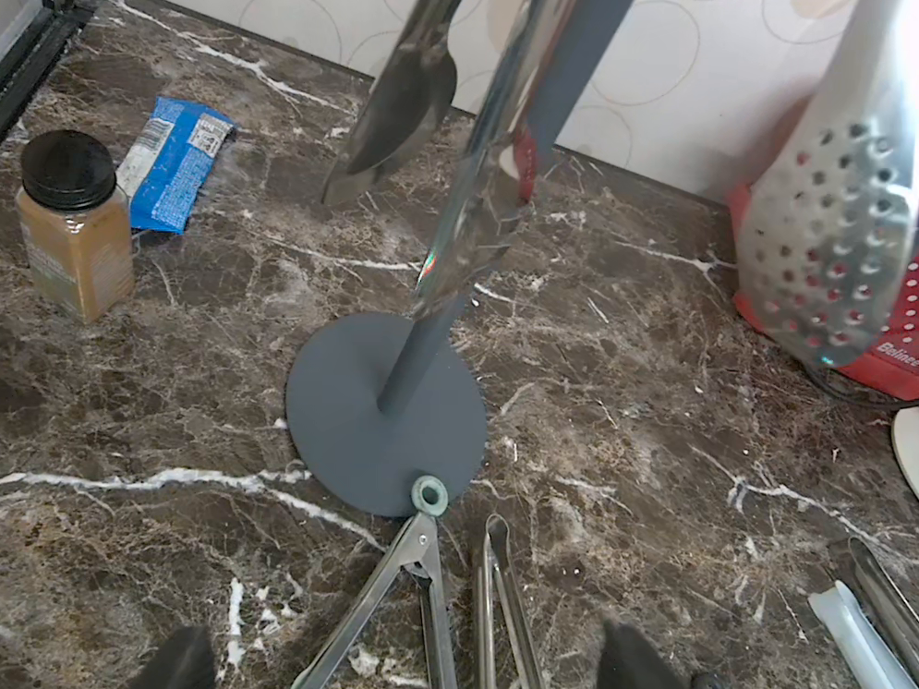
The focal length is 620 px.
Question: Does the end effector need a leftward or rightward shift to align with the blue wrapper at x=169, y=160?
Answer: Left

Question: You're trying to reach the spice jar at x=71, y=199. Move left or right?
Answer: Left

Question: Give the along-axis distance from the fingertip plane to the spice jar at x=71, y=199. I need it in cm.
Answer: Around 23.7 cm

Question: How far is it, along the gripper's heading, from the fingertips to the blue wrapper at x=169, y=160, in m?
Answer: Around 0.388 m

